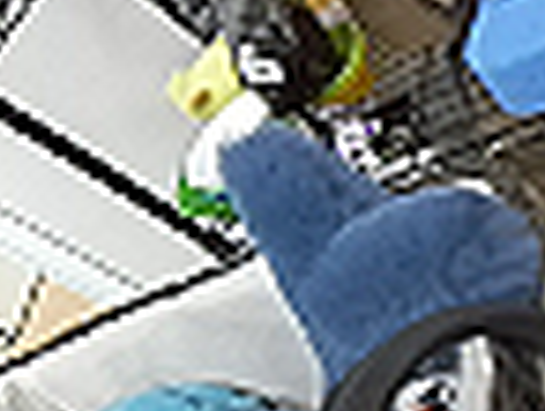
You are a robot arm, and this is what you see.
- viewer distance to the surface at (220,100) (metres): 0.97
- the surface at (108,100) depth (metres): 1.33
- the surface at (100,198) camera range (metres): 1.62
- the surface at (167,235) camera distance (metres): 1.71
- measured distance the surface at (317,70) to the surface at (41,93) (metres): 0.78
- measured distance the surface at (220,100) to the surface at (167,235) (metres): 0.80
